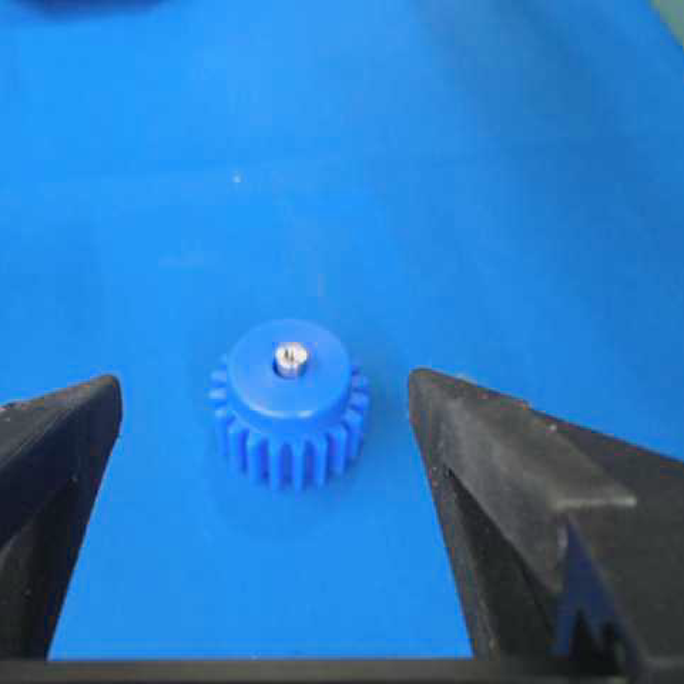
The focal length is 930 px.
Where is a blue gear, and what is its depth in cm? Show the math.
Location: (289, 431)
Edge pixels: (289, 321), (289, 485)
Size in pixels = 485 - 321 = 164 px
Actual size ≈ 6.7 cm
Distance from the camera = focal length × actual size / size in pixels = 930 × 6.7 / 164 = 38.0 cm
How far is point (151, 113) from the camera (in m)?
0.53
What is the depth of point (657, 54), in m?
0.55
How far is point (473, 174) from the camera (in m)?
0.49
